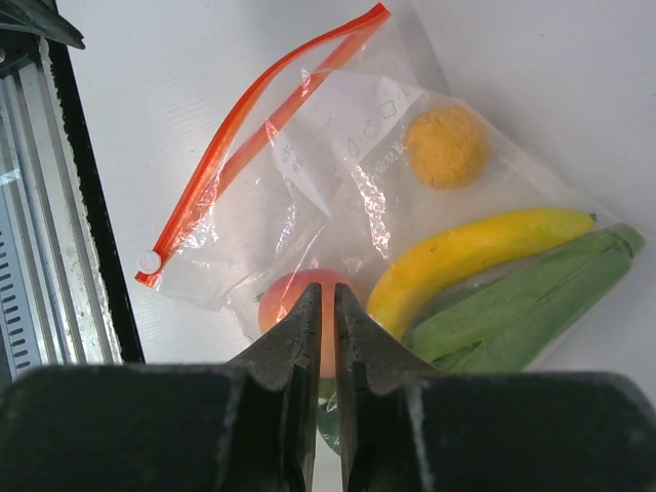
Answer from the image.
If every pixel's x is replaced by the image width minus x, which side of the yellow banana does the red-orange round fruit near column 281, row 296 land on, right or left? right
To carry the yellow banana over to the red-orange round fruit near column 281, row 296, should the arm head toward the right side of the frame? no
